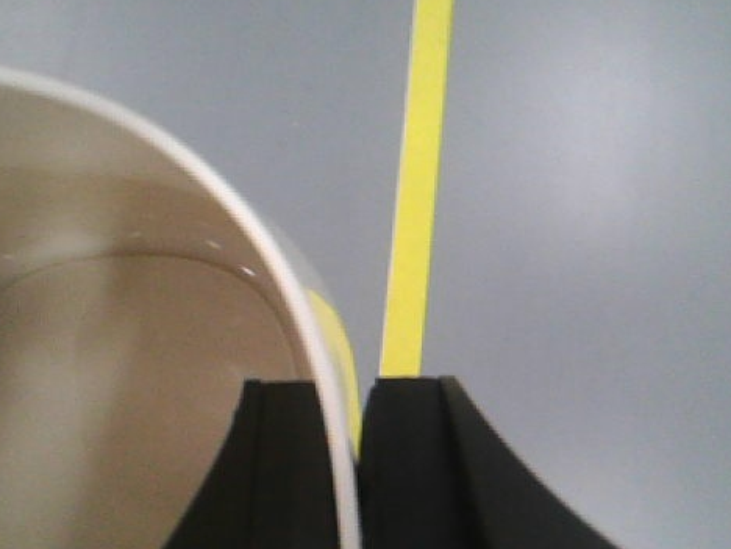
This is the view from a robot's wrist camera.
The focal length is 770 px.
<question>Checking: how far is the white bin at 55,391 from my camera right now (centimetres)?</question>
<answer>19.7</answer>
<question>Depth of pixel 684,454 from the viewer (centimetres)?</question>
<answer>104.1</answer>
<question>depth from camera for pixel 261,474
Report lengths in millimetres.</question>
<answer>92</answer>
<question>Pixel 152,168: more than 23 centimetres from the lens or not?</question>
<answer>no</answer>
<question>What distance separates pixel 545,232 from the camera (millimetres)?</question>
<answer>1100</answer>
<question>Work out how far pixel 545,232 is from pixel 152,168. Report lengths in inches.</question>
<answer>39.5</answer>
